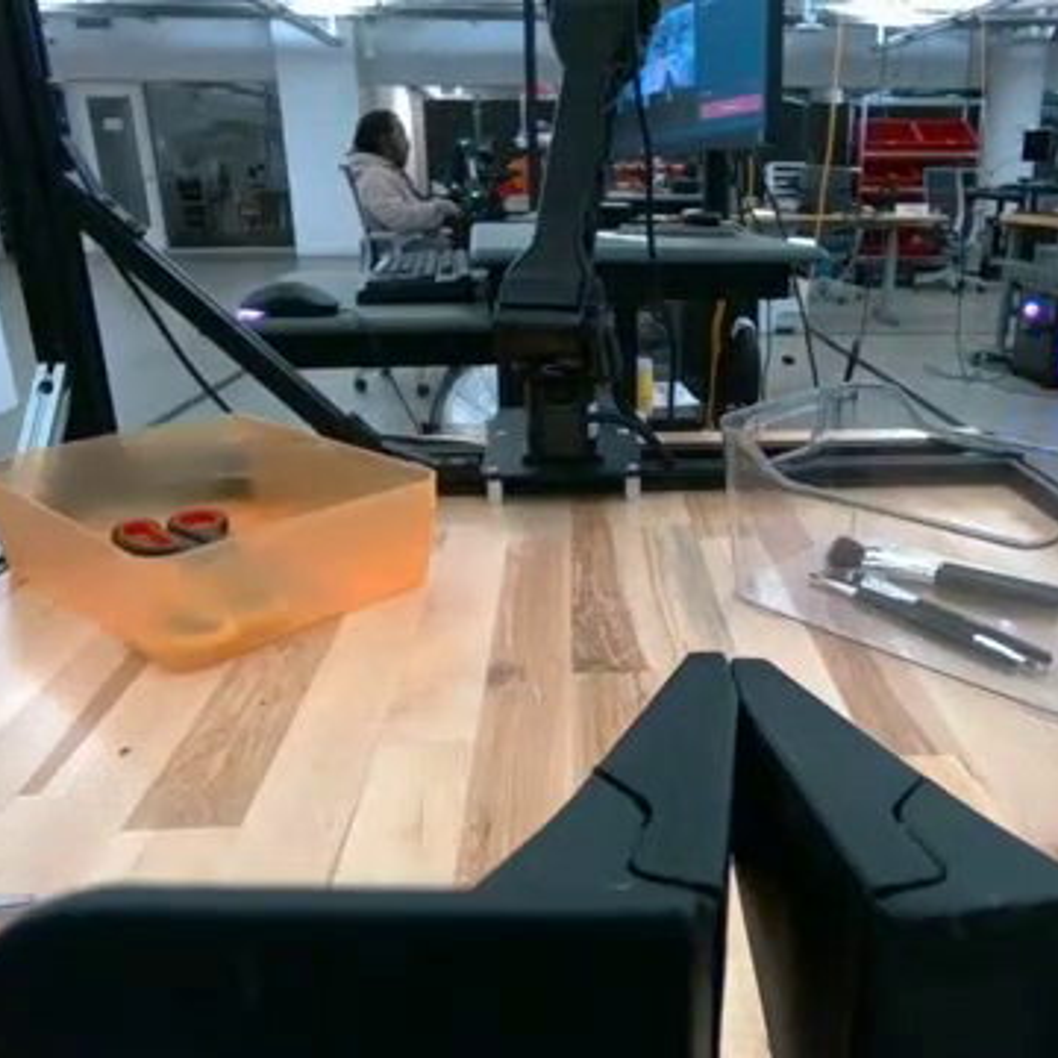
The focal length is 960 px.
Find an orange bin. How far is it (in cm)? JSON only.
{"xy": [310, 545], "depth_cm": 51.4}
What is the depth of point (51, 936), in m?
0.04
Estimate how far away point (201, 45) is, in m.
3.94
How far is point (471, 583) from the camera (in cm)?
59.3
